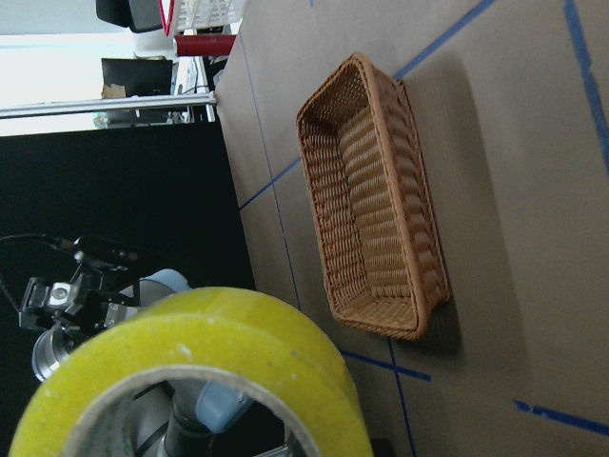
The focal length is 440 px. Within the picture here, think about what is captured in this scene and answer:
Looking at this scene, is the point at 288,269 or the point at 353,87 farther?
the point at 288,269

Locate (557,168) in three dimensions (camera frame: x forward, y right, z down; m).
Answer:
(0.375, 0.214, -0.050)

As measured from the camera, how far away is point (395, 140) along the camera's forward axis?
0.51m

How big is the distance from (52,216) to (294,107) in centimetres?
85.5

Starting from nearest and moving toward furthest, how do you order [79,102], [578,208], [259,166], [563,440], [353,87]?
[578,208], [563,440], [353,87], [259,166], [79,102]

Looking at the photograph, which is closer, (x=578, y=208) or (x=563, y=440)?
(x=578, y=208)

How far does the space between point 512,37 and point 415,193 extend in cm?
19.4

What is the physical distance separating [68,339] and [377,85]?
0.45 meters

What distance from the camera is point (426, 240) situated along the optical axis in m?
0.53

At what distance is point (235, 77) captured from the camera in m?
1.24

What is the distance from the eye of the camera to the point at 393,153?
1.642 ft

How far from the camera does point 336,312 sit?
0.69 m

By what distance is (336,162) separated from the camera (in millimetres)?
711

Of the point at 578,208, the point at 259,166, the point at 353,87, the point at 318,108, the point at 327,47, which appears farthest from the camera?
the point at 259,166

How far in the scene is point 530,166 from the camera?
1.311 feet

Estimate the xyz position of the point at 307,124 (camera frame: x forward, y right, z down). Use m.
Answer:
(0.701, 0.003, -0.164)

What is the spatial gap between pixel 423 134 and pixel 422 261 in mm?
152

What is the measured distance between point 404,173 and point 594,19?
23.4 centimetres

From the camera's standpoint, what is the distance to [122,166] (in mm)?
1379

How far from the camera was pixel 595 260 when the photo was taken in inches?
14.09

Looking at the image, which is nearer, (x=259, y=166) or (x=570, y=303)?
(x=570, y=303)

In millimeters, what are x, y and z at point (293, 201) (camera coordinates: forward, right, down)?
(987, -27, -58)

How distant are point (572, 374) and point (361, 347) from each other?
0.43m
